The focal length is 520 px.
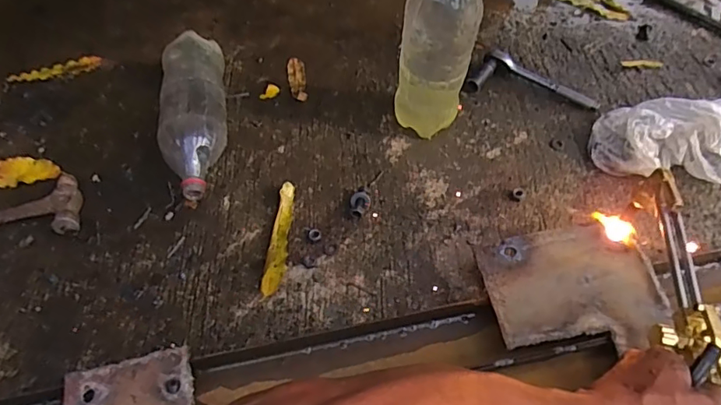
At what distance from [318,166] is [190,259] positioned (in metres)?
0.22

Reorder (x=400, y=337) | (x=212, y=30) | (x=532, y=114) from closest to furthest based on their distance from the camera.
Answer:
(x=400, y=337)
(x=532, y=114)
(x=212, y=30)

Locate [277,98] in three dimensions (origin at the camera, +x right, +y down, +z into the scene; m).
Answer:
(-0.132, -0.165, 0.820)

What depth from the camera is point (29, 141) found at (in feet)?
2.51

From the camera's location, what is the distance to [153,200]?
713 millimetres

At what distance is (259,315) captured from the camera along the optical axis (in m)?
0.62

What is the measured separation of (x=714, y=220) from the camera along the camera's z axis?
0.67 meters

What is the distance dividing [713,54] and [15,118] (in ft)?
3.64

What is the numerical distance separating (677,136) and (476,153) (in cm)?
26.8

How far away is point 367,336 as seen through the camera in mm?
596

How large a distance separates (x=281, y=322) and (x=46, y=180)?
1.304ft

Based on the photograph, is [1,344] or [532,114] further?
[532,114]

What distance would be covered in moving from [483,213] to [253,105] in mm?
391

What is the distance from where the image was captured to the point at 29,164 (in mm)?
735

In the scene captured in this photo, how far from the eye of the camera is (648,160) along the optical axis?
69.2cm

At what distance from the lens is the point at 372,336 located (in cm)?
59.6

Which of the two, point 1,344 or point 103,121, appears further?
point 103,121

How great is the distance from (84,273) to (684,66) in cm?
94.2

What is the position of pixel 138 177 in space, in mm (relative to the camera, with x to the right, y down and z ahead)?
(-316, -35, 735)

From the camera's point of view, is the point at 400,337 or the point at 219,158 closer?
the point at 400,337

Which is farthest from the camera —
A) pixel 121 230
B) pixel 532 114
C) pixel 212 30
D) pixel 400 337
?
pixel 212 30

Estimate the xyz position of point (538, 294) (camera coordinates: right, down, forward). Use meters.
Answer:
(0.198, 0.102, 0.576)

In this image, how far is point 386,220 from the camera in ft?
2.27
